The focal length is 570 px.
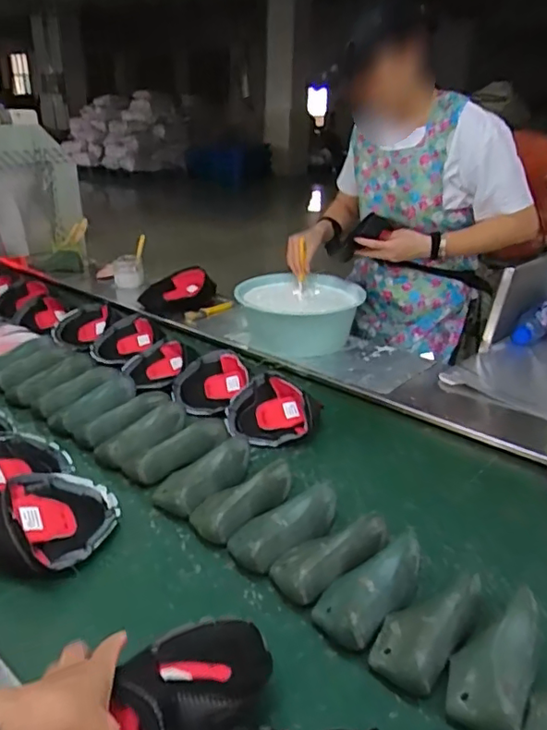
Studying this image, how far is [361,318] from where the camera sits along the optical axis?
1.527 meters

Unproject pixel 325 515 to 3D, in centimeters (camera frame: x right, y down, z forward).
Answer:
(7.4, 21.2, 81.2)

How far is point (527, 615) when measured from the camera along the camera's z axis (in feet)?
2.087

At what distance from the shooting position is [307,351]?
4.675 ft

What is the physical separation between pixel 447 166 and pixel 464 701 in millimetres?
1115

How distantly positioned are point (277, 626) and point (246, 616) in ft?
0.129

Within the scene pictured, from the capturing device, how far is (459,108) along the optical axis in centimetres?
130.1

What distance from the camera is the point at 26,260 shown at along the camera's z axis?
81.85 inches

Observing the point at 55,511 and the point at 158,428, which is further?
the point at 158,428

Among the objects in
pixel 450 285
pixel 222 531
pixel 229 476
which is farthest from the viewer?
pixel 450 285

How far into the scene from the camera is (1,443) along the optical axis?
3.018 ft

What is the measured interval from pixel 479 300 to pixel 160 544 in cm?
111.5

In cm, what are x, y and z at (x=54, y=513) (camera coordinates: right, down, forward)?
(-30.5, 20.7, 80.1)

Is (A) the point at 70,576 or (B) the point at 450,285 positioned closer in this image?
(A) the point at 70,576

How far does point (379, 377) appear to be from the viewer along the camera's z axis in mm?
1288

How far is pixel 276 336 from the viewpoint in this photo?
4.757 feet

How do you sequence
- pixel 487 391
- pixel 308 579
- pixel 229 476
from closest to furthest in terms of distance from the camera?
pixel 308 579 → pixel 229 476 → pixel 487 391

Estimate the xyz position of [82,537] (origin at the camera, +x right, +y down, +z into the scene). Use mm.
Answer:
(-259, 234, 780)

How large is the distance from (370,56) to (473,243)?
482mm

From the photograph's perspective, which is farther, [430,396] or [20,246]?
[20,246]

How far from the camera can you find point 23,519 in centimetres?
75.5

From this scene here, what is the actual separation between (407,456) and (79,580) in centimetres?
58.1

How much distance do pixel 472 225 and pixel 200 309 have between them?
2.470 ft
